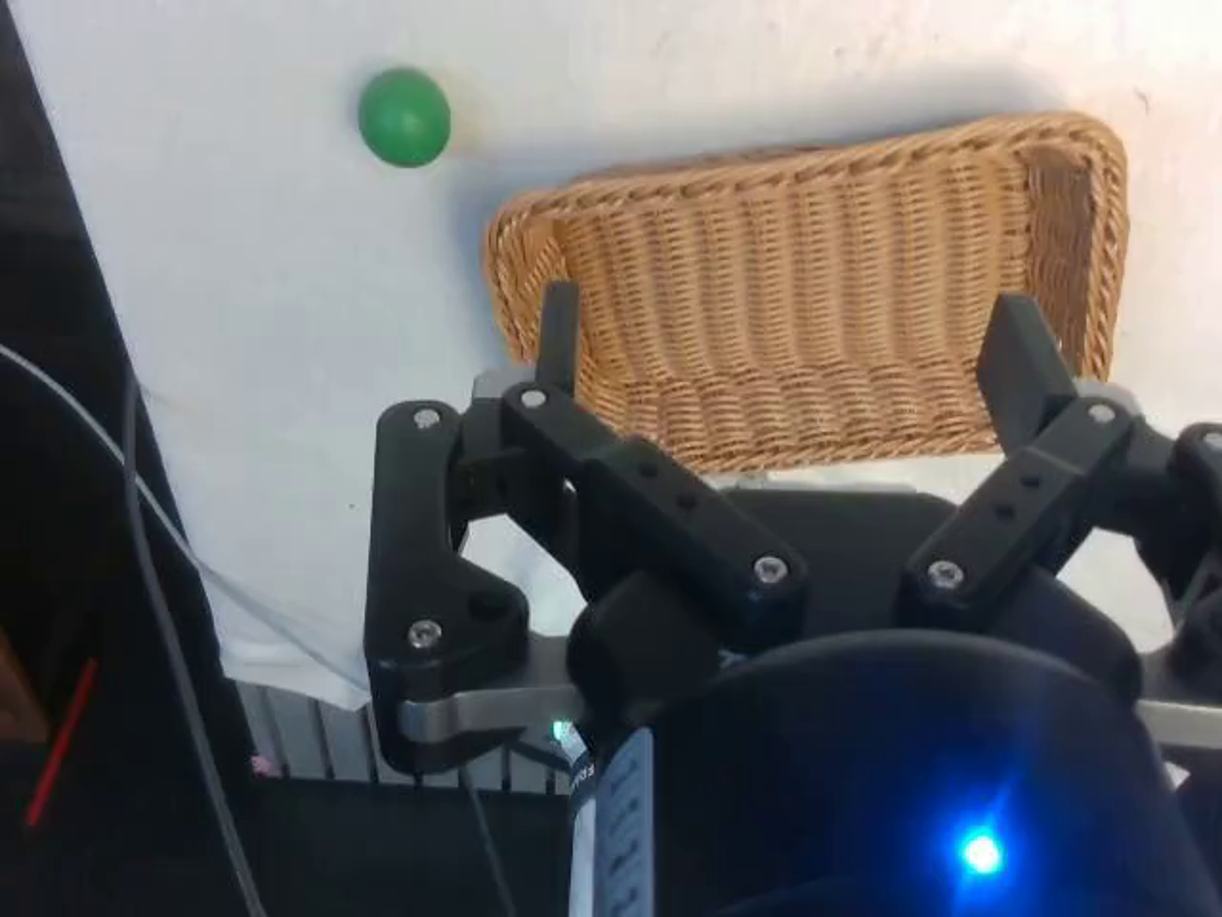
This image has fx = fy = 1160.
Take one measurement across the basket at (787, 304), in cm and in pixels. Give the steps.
Actual size ≈ 29.5 cm
Edges: (510, 350), (1121, 265)
Size in pixels = √((1121 − 510)² + (350 − 265)²) = 617 px
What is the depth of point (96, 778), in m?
1.158
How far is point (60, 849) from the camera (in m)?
1.128
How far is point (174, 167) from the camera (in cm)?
60.0
